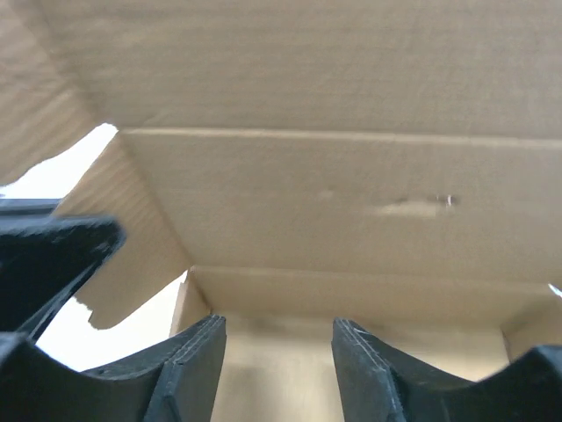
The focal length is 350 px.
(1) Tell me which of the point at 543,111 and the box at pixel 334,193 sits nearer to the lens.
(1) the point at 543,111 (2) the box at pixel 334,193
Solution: (1) the point at 543,111
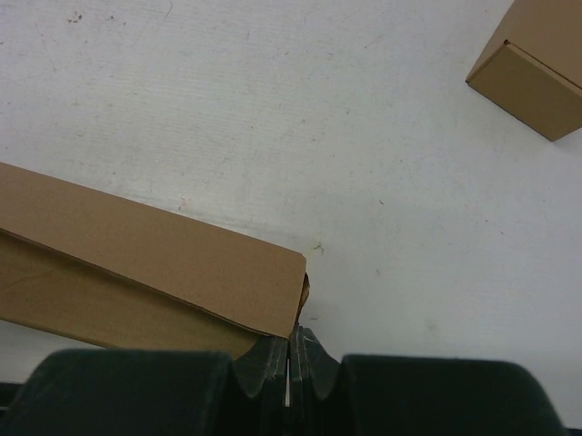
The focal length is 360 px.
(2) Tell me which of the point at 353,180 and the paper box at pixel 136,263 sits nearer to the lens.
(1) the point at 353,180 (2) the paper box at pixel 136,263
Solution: (2) the paper box at pixel 136,263
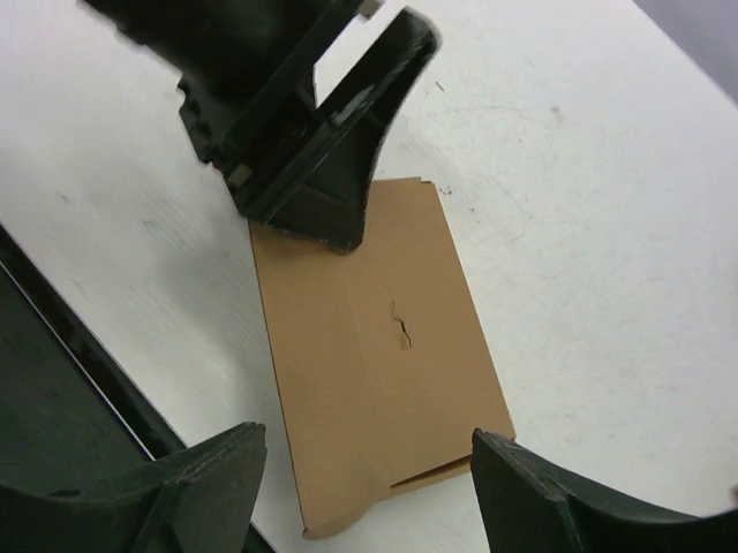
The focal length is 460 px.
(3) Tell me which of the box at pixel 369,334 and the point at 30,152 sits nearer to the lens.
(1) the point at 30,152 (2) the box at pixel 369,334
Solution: (2) the box at pixel 369,334
